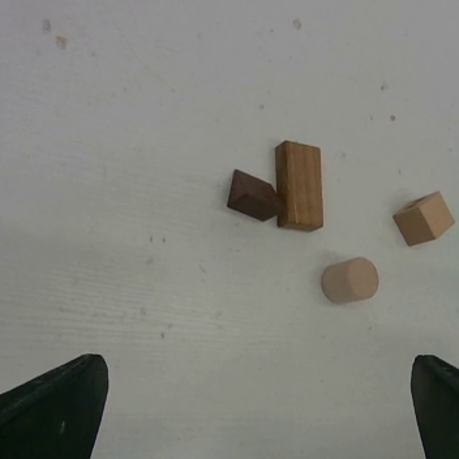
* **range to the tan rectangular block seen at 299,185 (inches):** 13.8
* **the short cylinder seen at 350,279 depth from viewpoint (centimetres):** 34.6
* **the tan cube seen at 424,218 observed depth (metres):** 0.390
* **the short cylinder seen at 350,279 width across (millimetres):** 39
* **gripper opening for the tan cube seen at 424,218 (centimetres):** 4.0
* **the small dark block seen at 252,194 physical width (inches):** 1.3
